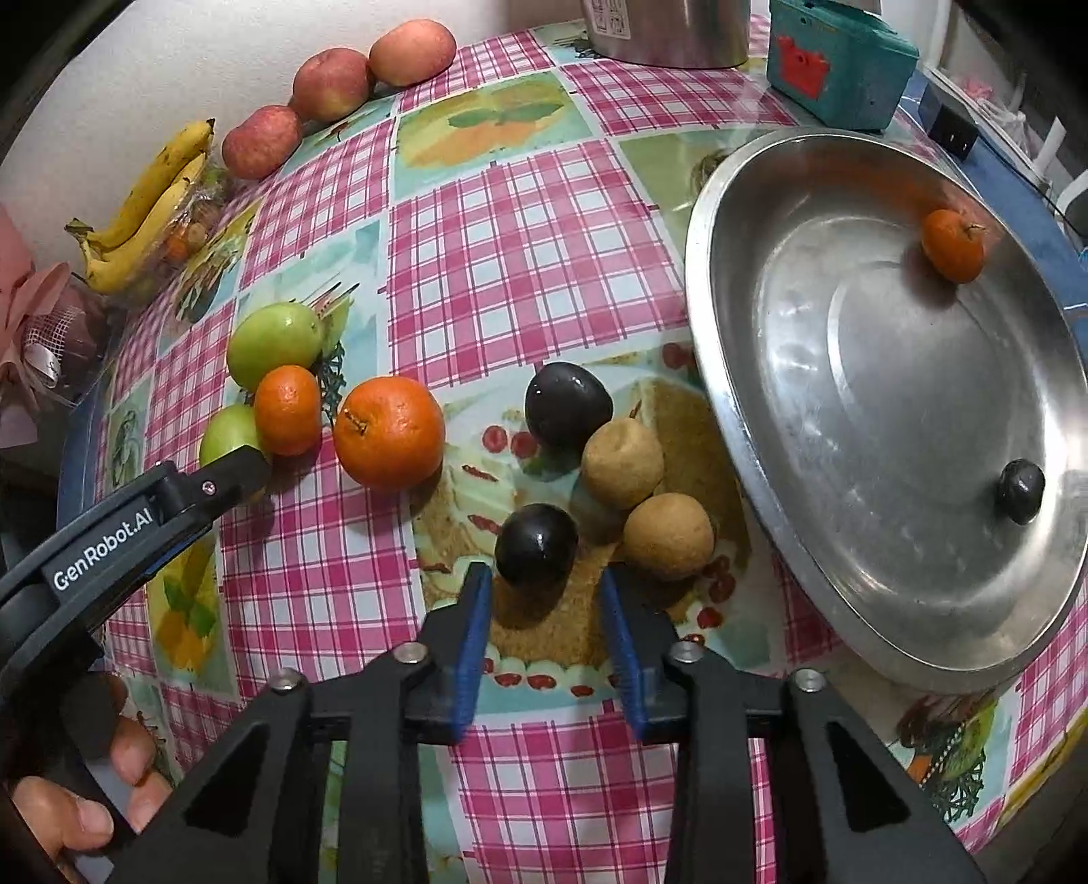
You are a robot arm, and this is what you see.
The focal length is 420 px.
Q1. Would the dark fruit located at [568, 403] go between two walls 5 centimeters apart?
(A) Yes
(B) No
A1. (A)

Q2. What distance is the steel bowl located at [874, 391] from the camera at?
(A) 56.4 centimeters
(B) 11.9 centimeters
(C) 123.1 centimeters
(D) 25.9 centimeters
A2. (B)

